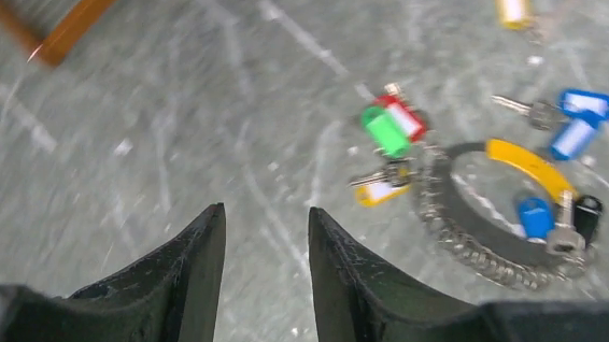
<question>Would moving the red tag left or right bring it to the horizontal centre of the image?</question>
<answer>left</answer>
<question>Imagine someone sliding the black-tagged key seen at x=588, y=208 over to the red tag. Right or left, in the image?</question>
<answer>left</answer>
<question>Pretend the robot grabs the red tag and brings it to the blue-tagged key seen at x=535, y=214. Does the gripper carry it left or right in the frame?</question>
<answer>right</answer>
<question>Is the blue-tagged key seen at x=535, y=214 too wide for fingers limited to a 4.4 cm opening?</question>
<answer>nope</answer>
